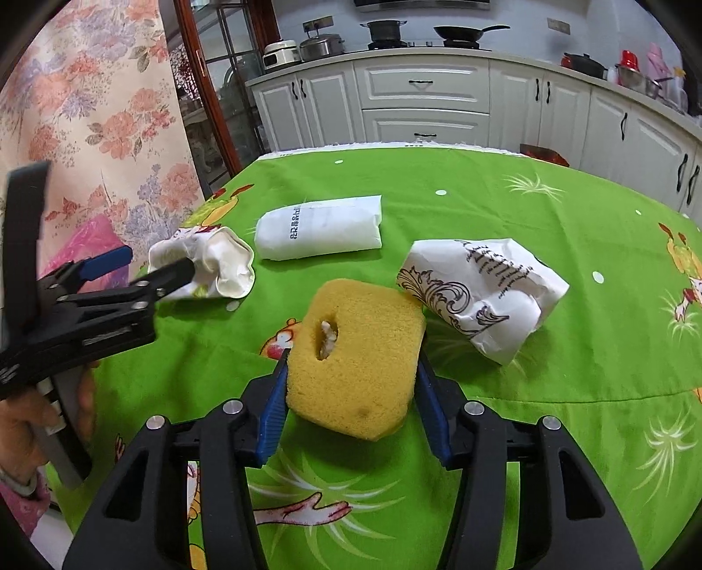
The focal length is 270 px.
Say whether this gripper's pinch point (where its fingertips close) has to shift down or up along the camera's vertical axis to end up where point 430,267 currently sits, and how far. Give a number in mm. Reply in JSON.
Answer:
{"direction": "up", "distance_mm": 46}

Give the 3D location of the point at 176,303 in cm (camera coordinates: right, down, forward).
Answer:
(-15.0, 1.2, 19.5)

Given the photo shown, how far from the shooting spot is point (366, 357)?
0.103m

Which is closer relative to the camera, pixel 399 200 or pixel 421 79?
pixel 399 200

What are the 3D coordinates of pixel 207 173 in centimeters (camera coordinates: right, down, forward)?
(-108.4, -87.0, 168.0)

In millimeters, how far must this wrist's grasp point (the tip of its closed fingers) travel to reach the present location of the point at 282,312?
64

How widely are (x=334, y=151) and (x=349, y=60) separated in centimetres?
132.3

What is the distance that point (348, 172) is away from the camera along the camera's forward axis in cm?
29.0

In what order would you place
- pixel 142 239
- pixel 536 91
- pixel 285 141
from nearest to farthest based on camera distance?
pixel 142 239 < pixel 536 91 < pixel 285 141

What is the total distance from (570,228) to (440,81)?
1.382 meters

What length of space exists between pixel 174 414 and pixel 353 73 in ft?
5.460

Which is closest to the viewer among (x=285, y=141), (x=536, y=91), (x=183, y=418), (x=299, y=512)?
(x=299, y=512)

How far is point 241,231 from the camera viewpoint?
245mm

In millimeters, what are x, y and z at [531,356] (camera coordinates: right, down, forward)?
(94, 35, 118)

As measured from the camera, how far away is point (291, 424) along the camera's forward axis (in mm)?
120

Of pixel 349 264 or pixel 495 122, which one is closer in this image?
pixel 349 264

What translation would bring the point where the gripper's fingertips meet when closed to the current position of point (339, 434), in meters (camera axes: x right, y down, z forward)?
(-0.007, 0.031, -0.016)

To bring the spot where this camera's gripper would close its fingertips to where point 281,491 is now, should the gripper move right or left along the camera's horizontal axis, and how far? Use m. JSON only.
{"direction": "left", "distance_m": 0.034}

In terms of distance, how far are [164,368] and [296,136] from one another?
184.9 centimetres

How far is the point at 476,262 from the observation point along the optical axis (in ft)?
0.325

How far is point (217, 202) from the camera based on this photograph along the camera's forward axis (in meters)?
0.315

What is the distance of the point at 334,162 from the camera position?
31.9 centimetres

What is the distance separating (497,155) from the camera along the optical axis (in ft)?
0.902

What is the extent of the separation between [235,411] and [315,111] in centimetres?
179.5

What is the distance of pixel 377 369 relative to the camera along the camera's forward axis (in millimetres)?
99

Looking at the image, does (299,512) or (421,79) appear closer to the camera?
(299,512)
